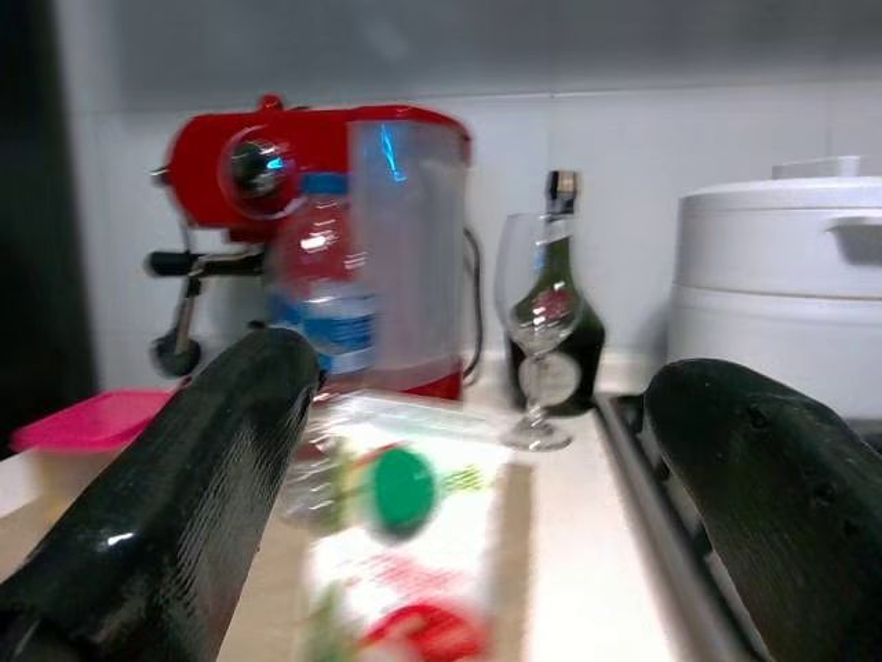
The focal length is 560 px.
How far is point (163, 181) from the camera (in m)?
0.477
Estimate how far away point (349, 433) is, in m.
0.226
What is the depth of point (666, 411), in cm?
9.6
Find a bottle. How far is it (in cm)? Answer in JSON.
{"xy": [323, 299], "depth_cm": 32.0}
